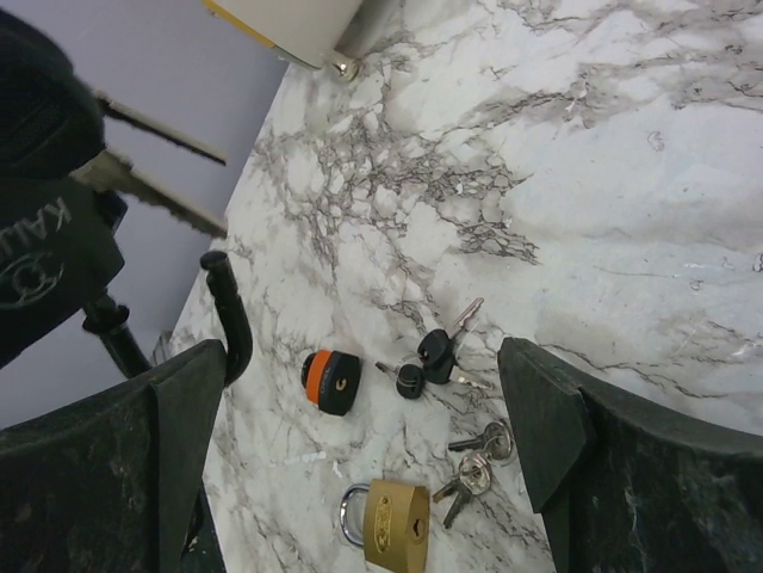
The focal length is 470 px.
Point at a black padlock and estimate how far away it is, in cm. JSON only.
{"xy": [329, 370], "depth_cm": 34.6}
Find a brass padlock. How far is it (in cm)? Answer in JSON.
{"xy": [394, 542], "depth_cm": 26.3}
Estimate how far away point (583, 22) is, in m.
0.285
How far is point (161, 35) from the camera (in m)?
0.612
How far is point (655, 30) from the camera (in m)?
0.246
